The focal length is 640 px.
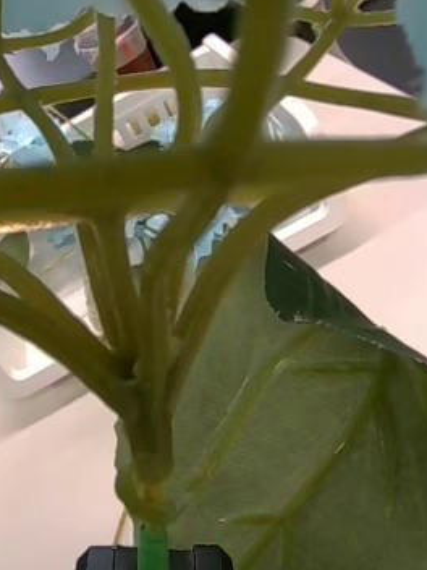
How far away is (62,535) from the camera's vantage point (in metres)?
0.499

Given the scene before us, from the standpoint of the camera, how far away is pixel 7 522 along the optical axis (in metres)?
0.525

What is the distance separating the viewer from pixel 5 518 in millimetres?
528

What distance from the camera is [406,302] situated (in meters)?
0.538

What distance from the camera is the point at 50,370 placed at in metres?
0.578

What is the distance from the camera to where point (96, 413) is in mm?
570

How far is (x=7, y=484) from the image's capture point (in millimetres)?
551

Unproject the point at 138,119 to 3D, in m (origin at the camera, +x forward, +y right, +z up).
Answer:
(0.738, -0.089, 0.196)

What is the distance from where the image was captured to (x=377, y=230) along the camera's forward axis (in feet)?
1.975

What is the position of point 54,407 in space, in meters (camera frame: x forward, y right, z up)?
(0.592, -0.150, -0.115)

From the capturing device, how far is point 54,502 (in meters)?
0.523

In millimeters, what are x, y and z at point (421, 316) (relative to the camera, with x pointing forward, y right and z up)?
(524, 162, -24)
